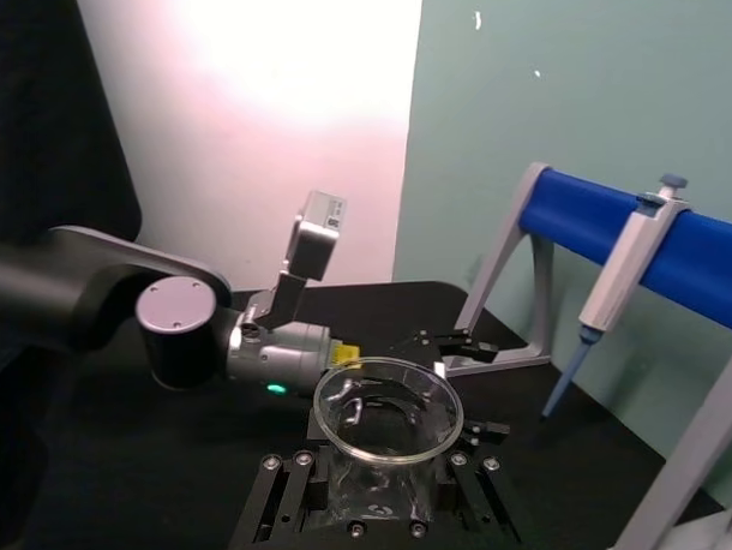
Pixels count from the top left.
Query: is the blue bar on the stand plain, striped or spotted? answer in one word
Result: plain
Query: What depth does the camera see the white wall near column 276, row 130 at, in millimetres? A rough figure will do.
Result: 964 millimetres
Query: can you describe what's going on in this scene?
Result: a gripper at the bottom of the view is holding a clear glass container over a black surface. behind it, a robot arm with a glowing green light reaches in from the left. on the right, a pipette hangs on a stand with a blue bar, in front of a greenish wall.
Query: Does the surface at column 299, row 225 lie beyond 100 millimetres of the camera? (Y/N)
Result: Y
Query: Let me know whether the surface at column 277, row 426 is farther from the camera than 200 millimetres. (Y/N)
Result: Y
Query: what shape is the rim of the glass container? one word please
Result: round
